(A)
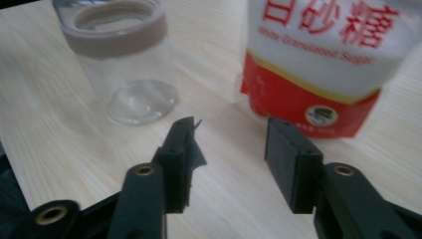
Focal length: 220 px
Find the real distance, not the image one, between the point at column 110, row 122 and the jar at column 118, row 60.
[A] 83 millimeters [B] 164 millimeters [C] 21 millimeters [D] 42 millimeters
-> [A] 83 millimeters
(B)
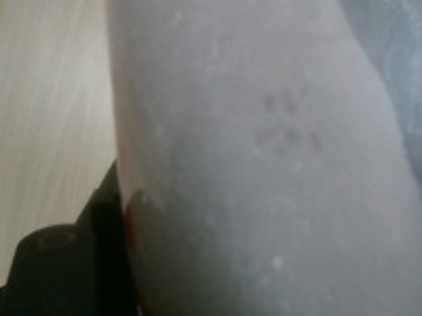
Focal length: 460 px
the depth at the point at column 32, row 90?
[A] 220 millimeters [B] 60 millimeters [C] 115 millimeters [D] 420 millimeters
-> [A] 220 millimeters
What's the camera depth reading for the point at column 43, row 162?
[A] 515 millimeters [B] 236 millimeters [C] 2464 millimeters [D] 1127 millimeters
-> [B] 236 millimeters
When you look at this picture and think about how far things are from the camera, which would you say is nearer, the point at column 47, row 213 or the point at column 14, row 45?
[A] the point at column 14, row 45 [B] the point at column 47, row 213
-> [A] the point at column 14, row 45
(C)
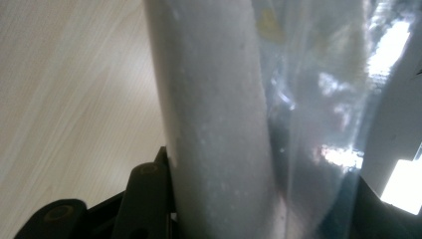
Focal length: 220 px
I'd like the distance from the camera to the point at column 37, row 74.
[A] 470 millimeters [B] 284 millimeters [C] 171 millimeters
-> [C] 171 millimeters
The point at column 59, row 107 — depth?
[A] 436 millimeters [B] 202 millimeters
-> [B] 202 millimeters
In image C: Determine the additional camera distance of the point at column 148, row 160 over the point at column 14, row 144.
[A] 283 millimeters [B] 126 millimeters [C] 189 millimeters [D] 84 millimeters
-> [A] 283 millimeters
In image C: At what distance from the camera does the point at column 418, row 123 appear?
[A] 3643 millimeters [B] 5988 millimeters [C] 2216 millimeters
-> [C] 2216 millimeters
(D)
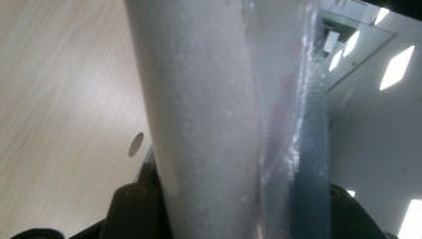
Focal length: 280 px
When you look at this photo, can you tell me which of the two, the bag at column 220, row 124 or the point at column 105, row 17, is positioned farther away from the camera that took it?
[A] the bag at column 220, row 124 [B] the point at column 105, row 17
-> [B] the point at column 105, row 17
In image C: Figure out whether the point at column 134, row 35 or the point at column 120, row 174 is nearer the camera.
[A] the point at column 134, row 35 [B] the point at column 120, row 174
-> [A] the point at column 134, row 35
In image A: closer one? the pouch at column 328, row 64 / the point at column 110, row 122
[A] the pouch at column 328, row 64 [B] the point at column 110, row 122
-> [A] the pouch at column 328, row 64
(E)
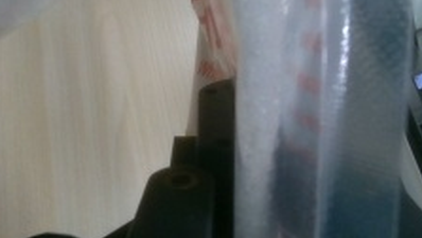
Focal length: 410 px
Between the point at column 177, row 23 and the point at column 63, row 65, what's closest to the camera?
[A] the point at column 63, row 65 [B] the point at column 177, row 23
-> [A] the point at column 63, row 65
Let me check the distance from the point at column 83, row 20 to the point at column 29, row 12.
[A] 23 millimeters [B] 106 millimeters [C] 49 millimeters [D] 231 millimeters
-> [B] 106 millimeters
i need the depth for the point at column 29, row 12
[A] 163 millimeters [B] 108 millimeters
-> [A] 163 millimeters
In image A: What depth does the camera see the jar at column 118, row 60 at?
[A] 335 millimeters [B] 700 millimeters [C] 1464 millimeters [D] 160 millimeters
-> [D] 160 millimeters
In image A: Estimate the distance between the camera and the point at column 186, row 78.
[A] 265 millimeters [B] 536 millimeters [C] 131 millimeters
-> [A] 265 millimeters
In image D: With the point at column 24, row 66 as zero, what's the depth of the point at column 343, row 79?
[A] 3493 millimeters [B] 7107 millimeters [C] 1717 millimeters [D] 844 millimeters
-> [A] 3493 millimeters
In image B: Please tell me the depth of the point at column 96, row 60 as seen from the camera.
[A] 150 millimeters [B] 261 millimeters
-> [B] 261 millimeters
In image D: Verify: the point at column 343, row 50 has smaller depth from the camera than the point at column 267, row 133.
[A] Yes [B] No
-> [B] No
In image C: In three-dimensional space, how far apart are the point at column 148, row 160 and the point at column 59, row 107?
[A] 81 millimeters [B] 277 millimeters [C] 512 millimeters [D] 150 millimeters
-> [B] 277 millimeters
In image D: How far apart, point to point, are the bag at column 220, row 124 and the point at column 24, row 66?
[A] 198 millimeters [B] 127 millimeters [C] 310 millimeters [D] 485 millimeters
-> [A] 198 millimeters
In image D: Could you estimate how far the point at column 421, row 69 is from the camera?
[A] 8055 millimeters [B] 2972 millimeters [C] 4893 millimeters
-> [B] 2972 millimeters
